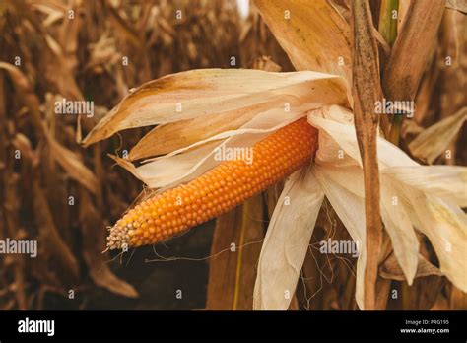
Question: Report the longest visible dimension of the corn cob located at [218, 189]. Use cm.
Answer: 17.1 centimeters

Question: please estimate depth for the dried husk leaf located at [207, 97]
Use cm.
Answer: 69.0 centimeters

Question: Could you estimate how far the corn cob located at [218, 189] is from the camera? Use cm.
Answer: 63.9 centimeters

